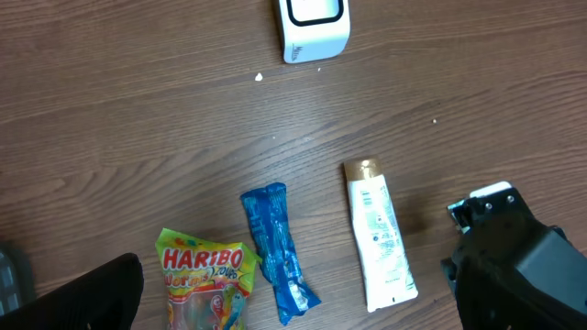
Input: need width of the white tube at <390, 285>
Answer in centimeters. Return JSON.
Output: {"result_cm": 5.8}
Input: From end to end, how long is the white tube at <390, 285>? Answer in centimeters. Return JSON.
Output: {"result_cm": 20.9}
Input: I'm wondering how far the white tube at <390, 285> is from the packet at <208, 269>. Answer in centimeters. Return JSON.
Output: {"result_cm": 24.6}
